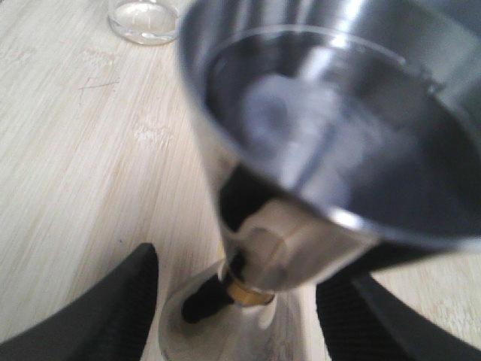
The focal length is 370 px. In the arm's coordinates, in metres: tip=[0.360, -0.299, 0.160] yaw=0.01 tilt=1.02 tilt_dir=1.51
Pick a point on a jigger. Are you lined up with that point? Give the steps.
Jigger: at (336, 120)
Going straight down, the gripper lands at: (226, 303)
Offset right in the picture ≈ 0.018 m
Offset up in the picture ≈ 0.025 m
Picture right, in the arm's axes = (cos(yaw), sin(yaw)) = (cos(0.01), sin(0.01)) = (1.000, 0.010)
Picture up, in the arm's axes = (-sin(yaw), cos(yaw)) = (-0.010, 1.000)
Move = offset right × picture right + offset up × picture up = 0.018 × (1.000, 0.010) + 0.025 × (-0.010, 1.000) = (0.018, 0.025) m
Goal = tip + move = (0.360, -0.299) + (0.018, 0.025) = (0.378, -0.274) m
Length of the move = √(0.018² + 0.025²) = 0.031 m
Lined up (within 0.02 m)? 0.031 ≥ 0.02, so no
